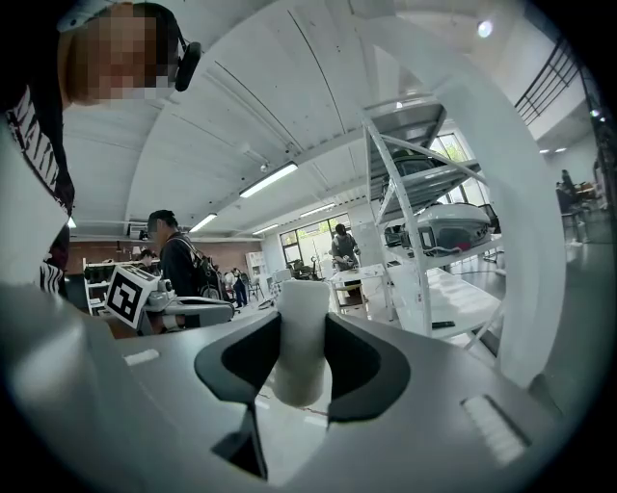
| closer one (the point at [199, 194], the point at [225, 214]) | the point at [199, 194] |
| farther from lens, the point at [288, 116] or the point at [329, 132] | the point at [329, 132] |
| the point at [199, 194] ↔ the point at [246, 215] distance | 1.84 m |
